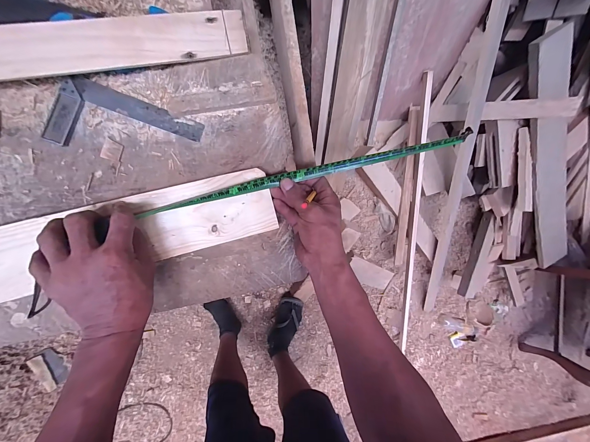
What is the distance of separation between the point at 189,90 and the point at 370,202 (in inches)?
30.07

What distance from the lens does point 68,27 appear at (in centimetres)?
29.6

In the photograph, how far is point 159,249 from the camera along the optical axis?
1.144 ft

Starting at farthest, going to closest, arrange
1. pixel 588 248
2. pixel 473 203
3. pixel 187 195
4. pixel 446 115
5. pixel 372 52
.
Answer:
pixel 588 248
pixel 473 203
pixel 446 115
pixel 372 52
pixel 187 195

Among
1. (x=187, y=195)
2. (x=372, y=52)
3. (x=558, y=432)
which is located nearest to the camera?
(x=187, y=195)

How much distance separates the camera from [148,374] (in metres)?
1.07

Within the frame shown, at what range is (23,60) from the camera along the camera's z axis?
11.69 inches

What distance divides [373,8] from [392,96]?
0.30 m

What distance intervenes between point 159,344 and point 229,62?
1166mm

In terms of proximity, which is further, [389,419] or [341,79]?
[341,79]

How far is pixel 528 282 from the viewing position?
127.5 centimetres

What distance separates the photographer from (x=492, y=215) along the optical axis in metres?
1.00

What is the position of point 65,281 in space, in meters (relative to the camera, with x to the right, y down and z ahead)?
(-0.243, 0.065, 0.263)

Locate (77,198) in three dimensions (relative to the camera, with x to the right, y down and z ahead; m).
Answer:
(-0.310, -0.033, 0.354)

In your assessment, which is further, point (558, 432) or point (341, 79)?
point (558, 432)

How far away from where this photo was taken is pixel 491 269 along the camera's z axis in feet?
3.73

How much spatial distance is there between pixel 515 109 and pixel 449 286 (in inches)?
31.06

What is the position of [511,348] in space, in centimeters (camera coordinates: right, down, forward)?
(111.0, 65.4, 127.4)

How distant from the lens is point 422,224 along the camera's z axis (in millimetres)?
1009

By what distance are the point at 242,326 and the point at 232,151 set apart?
95.7cm

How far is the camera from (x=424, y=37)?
2.227ft

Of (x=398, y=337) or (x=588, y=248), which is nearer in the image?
(x=398, y=337)

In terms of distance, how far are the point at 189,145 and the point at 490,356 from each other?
65.51 inches
